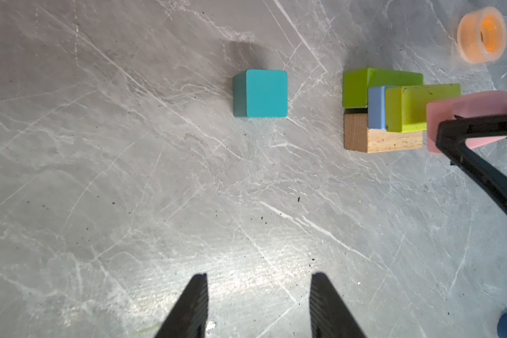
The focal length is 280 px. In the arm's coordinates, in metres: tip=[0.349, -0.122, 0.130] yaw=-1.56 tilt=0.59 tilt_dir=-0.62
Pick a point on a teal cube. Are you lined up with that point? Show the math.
Teal cube: at (260, 86)
Spot straight below the gripper: (196, 204)
Offset right in the picture ≈ 0.037 m
Offset up in the picture ≈ 0.077 m
Picture right, in the arm's axes = (cos(yaw), sin(yaw)) = (cos(-1.56), sin(-1.56)) = (0.011, -1.000)
Picture up, in the arm's axes = (-sin(yaw), cos(yaw)) = (1.000, 0.011)
Move = offset right · picture right + offset up · picture up = 0.037 · (0.011, -1.000) + 0.077 · (1.000, 0.011) = (0.077, -0.036) m
Goal = tip + move = (0.349, -0.122) + (0.077, -0.036) = (0.426, -0.158) m
Distance to move = √(0.077² + (-0.036)²) = 0.085 m
Lined up (within 0.02 m)? 0.085 ≥ 0.02, so no
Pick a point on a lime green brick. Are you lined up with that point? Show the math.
Lime green brick: at (370, 77)
Spot straight below the gripper: (196, 204)
Offset right in the picture ≈ 0.128 m
Offset up in the picture ≈ 0.088 m
Picture right, in the arm's axes = (cos(yaw), sin(yaw)) = (cos(-1.56), sin(-1.56)) = (0.011, -1.000)
Picture up, in the arm's axes = (-sin(yaw), cos(yaw)) = (1.000, 0.011)
Move = offset right · picture right + offset up · picture up = 0.128 · (0.011, -1.000) + 0.088 · (1.000, 0.011) = (0.089, -0.127) m
Goal = tip + move = (0.349, -0.122) + (0.089, -0.127) = (0.438, -0.249) m
Distance to move = √(0.089² + (-0.127)²) = 0.155 m
Lined up (within 0.02 m)? 0.155 ≥ 0.02, so no
